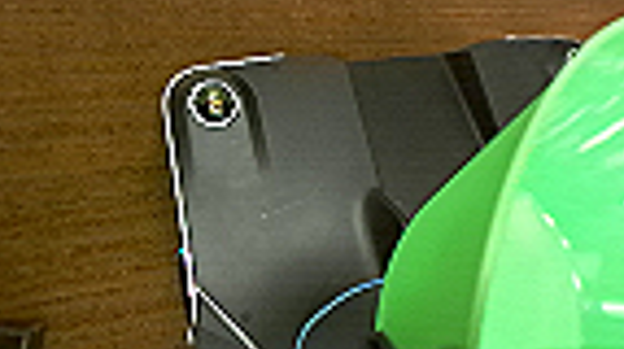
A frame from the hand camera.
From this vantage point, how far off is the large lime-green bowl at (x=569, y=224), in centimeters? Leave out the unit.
17.9
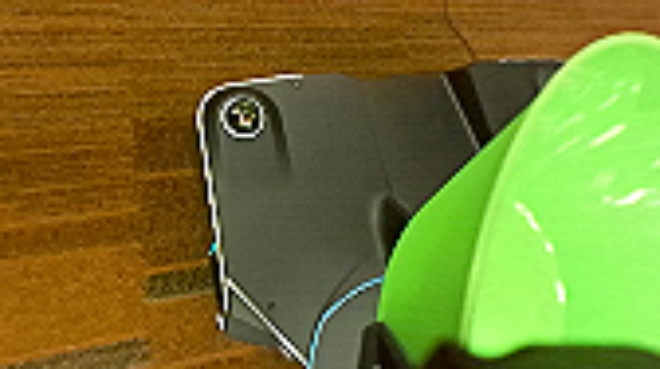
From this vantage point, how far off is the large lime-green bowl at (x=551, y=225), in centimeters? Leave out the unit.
17.2
